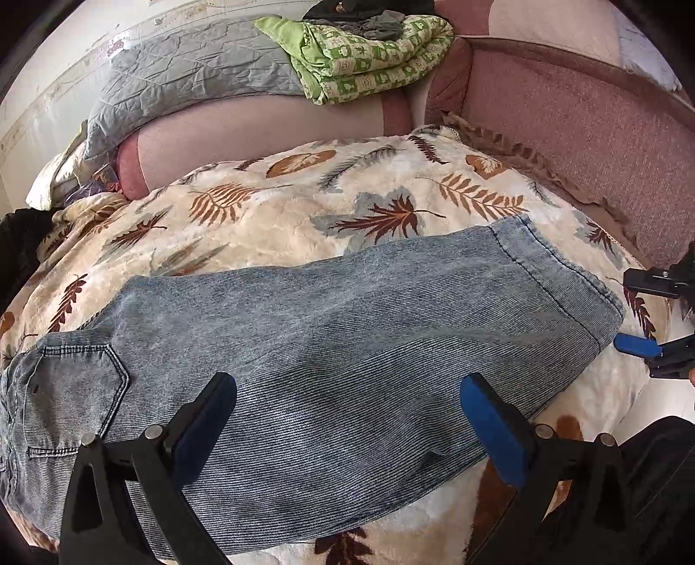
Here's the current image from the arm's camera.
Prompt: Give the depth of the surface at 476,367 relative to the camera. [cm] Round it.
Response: Approx. 14 centimeters.

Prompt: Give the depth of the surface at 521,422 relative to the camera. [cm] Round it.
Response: Approx. 7 centimeters.

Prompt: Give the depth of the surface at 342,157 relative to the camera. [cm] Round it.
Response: Approx. 45 centimeters.

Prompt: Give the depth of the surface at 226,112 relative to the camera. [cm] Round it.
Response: Approx. 46 centimeters.

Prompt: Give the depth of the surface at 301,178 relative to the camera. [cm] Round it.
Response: Approx. 38 centimeters.

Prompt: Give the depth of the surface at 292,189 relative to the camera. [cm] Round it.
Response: Approx. 32 centimeters.

